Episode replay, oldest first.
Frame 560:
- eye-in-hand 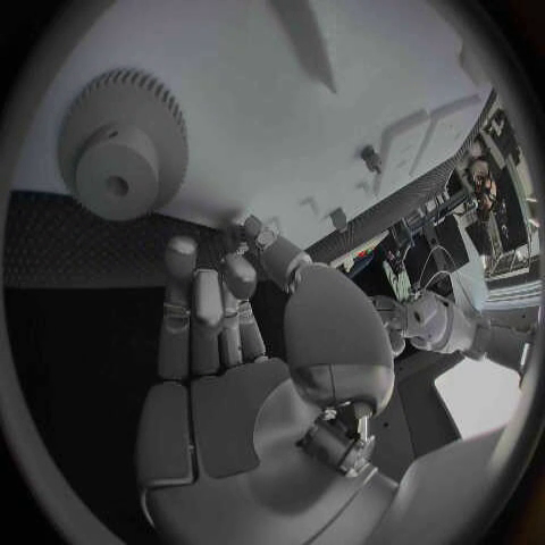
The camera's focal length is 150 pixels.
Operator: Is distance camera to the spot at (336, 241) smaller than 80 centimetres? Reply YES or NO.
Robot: YES
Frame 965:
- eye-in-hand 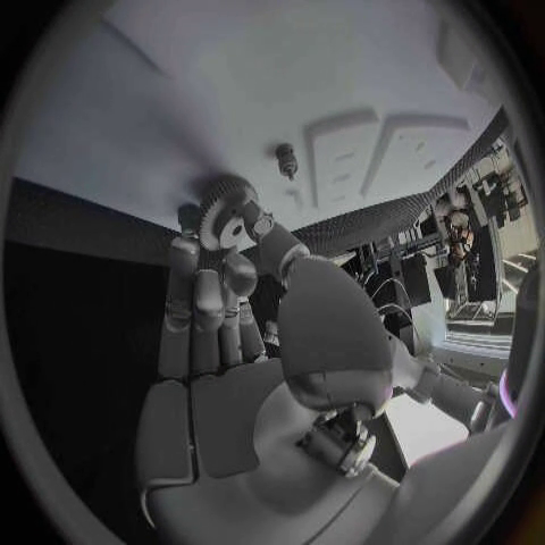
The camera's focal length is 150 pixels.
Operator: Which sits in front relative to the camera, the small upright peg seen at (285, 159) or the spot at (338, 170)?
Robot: small upright peg seen at (285, 159)
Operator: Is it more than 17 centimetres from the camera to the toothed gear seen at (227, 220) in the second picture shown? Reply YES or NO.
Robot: NO
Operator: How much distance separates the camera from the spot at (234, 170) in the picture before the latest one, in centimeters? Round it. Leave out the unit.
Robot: 8
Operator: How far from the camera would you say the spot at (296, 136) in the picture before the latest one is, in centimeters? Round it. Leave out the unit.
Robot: 8
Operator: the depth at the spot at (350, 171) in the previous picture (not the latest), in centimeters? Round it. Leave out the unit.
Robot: 12
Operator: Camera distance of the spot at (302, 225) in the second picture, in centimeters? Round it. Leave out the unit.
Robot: 24
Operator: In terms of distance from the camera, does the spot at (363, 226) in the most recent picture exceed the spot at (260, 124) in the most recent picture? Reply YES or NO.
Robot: YES
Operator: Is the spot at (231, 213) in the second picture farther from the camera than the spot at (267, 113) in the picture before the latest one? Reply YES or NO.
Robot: YES
